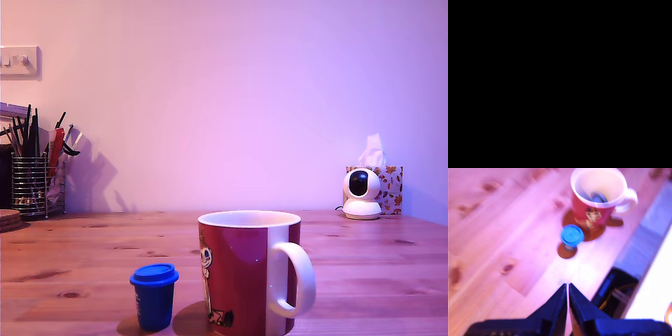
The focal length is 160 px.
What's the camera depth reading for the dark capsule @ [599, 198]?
27.9cm
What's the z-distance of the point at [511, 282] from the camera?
25.8cm
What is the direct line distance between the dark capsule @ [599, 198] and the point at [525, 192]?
15.0cm
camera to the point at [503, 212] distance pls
30.7cm
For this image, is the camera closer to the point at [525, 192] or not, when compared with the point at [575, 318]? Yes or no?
No
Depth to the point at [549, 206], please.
31.1cm
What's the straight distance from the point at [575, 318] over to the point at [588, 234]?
21.4cm
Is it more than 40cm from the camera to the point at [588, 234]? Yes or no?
No
